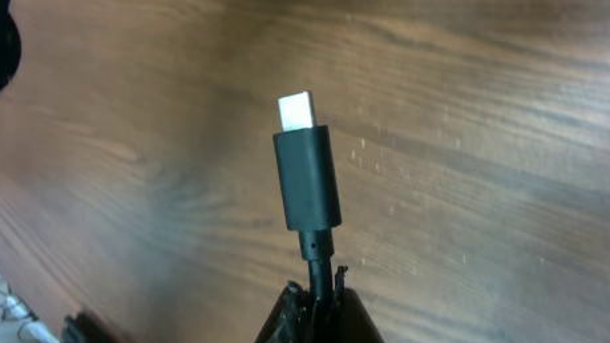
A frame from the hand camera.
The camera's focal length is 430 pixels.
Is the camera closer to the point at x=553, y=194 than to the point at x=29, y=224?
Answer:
Yes
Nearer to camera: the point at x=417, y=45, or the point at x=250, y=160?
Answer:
point at x=417, y=45
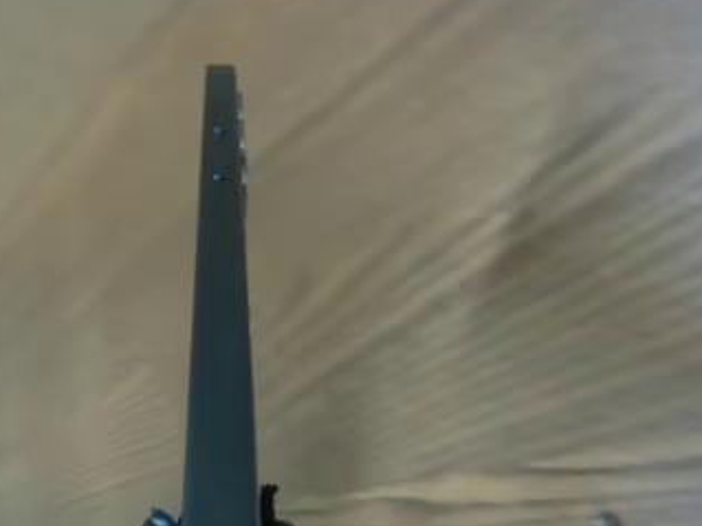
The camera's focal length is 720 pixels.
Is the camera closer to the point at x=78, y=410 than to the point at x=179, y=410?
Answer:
No
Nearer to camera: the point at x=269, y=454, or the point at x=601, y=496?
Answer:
point at x=601, y=496
